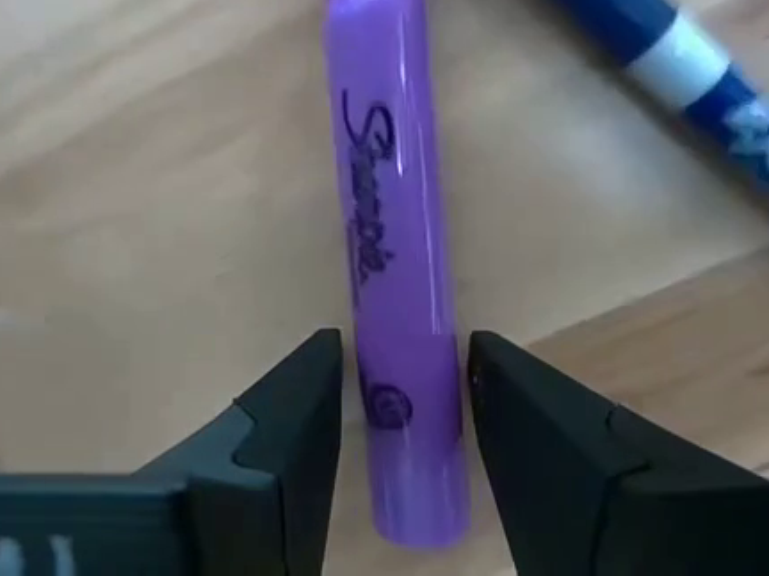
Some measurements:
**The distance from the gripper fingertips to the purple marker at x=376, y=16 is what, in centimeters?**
The purple marker at x=376, y=16 is 6.1 centimeters away.

